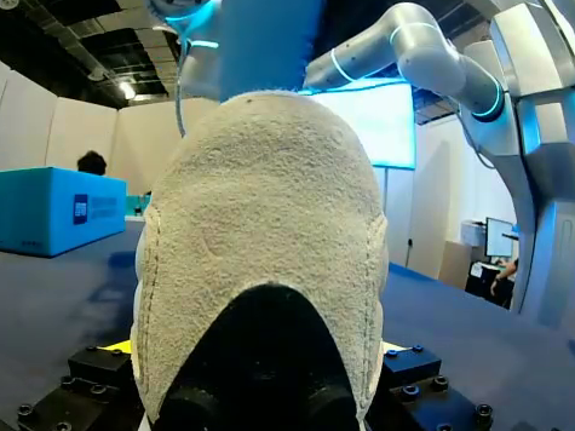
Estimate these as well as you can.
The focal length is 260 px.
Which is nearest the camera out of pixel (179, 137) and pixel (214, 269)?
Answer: pixel (214, 269)
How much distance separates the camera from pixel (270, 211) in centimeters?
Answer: 6.8
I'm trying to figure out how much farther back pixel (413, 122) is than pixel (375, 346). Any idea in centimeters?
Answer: 140.7
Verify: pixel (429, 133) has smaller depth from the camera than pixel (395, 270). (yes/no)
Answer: No.
